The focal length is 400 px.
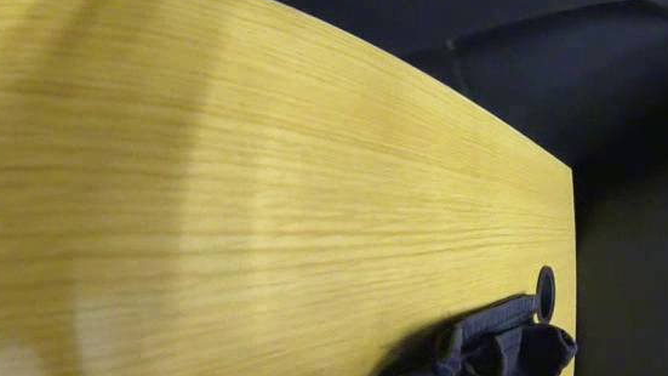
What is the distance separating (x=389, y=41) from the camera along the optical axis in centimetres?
50.0

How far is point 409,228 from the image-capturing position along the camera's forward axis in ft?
0.494

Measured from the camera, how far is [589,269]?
0.354m

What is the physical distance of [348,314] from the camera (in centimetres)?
12.2

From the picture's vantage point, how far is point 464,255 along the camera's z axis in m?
0.176

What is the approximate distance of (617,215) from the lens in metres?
0.339

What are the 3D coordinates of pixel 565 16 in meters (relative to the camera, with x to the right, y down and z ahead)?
(0.252, -0.259, 0.377)

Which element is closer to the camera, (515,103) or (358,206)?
(358,206)

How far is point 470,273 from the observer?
0.176 metres

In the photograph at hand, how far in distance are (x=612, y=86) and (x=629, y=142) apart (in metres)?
0.085

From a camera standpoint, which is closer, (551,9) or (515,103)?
(551,9)

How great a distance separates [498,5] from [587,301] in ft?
1.396

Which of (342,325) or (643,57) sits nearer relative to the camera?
(342,325)

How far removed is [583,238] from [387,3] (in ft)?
1.378

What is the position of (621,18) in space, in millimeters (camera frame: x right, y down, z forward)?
(309, -259, 337)

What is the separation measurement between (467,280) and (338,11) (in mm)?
464

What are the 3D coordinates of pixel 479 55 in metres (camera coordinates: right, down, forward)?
(0.175, -0.208, 0.468)

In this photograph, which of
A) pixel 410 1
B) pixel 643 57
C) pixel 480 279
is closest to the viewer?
pixel 480 279

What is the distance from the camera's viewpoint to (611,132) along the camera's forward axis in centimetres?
36.0

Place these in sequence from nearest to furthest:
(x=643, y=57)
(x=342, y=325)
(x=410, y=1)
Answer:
(x=342, y=325)
(x=643, y=57)
(x=410, y=1)

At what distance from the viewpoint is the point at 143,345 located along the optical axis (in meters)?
0.080

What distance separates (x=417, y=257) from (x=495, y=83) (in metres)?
0.411

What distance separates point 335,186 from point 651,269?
374 mm
